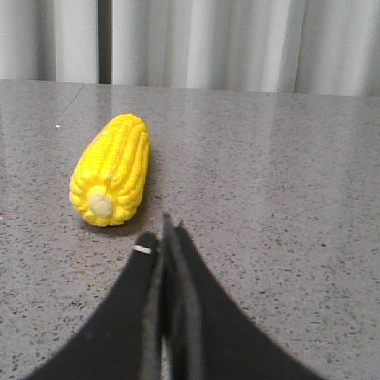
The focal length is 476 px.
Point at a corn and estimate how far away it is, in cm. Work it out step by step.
Position in the image: (109, 173)
Edge pixels: (82, 156), (145, 184)
Span in pixels = √((145 − 82)² + (184 − 156)²) = 69 px
Physical span ≈ 4.9 cm
Distance from the camera = focal length × physical span / span in pixels = 476 × 4.9 / 69 = 33.8 cm
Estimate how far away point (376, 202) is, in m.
0.38
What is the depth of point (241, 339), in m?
0.07
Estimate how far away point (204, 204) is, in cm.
36.8
